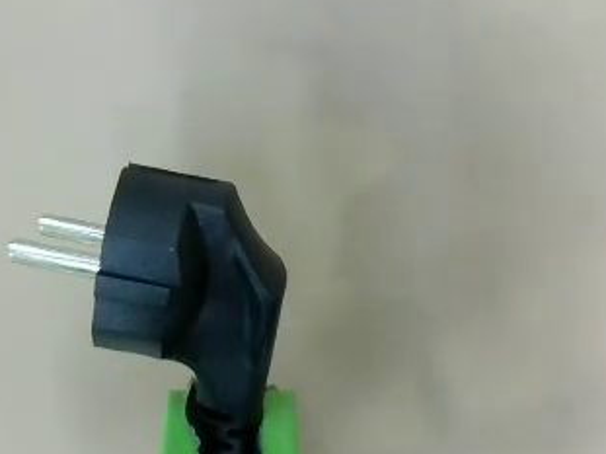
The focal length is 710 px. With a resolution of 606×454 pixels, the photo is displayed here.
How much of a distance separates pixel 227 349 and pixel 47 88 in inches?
4.63

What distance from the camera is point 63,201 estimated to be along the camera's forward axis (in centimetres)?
20.3

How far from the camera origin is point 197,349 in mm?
120

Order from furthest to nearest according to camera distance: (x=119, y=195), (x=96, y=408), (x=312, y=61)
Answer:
(x=96, y=408), (x=312, y=61), (x=119, y=195)

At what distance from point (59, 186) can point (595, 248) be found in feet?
0.525

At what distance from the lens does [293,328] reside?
20.5cm

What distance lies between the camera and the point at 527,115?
19.0 centimetres

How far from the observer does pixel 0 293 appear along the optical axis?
209 mm

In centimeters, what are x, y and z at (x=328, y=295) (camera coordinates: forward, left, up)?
(20.3, -0.8, -2.0)

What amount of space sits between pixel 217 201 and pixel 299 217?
85 mm

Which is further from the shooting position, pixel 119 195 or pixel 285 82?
pixel 285 82

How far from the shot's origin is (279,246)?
201mm

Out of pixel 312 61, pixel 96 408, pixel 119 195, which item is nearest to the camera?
pixel 119 195

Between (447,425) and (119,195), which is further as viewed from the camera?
(447,425)

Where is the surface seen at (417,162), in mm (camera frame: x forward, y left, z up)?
(195, -32, 18)

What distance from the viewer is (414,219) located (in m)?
0.197

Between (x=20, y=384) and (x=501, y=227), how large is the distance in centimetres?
15.9

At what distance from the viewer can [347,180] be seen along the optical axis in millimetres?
197

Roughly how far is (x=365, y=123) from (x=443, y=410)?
88 millimetres

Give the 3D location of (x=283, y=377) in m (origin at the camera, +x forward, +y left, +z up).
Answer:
(0.207, 0.005, -0.045)

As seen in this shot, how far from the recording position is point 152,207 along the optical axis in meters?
0.113

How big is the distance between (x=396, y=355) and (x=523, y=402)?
0.043 metres

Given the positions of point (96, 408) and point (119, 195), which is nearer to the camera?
point (119, 195)
